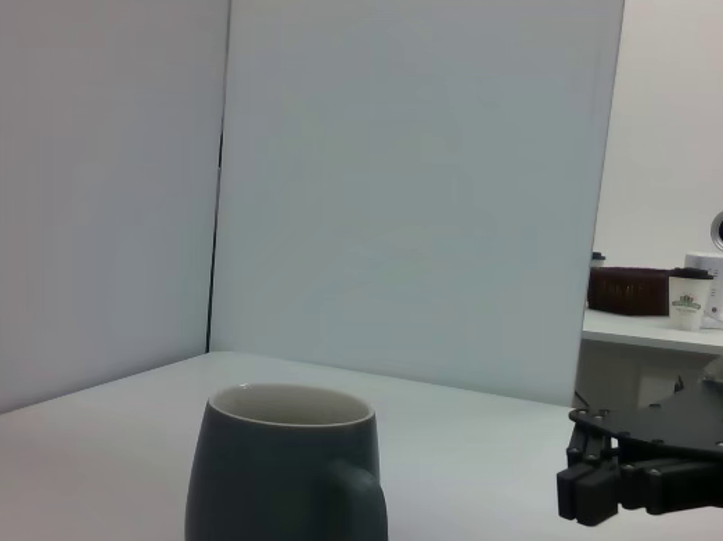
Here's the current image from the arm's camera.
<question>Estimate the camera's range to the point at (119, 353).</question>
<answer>Around 78 centimetres.</answer>
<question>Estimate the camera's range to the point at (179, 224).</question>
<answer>Around 86 centimetres.</answer>
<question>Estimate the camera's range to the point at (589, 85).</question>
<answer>Around 81 centimetres.</answer>
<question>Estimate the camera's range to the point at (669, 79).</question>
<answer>Around 202 centimetres.</answer>
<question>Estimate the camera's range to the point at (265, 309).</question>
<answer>Around 94 centimetres.</answer>
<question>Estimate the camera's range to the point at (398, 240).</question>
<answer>Around 88 centimetres.</answer>
